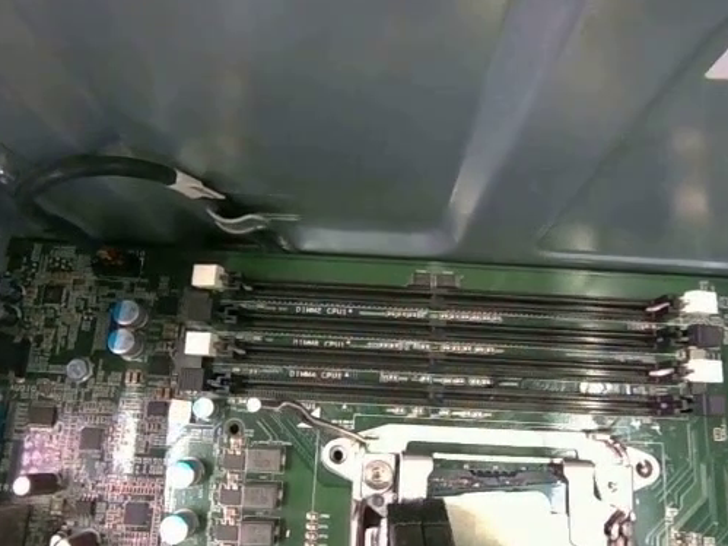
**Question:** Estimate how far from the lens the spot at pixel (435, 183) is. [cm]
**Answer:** Looks like 14.3 cm.

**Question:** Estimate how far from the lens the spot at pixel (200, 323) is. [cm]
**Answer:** Looks like 17.1 cm.

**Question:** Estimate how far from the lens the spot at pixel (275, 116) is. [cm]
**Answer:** Looks like 11.9 cm.

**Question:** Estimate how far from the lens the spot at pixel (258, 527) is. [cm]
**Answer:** Looks like 16.2 cm.

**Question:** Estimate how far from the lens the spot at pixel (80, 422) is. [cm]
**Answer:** Looks like 17.6 cm.

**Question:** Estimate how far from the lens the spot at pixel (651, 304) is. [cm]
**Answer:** Looks like 18.0 cm.

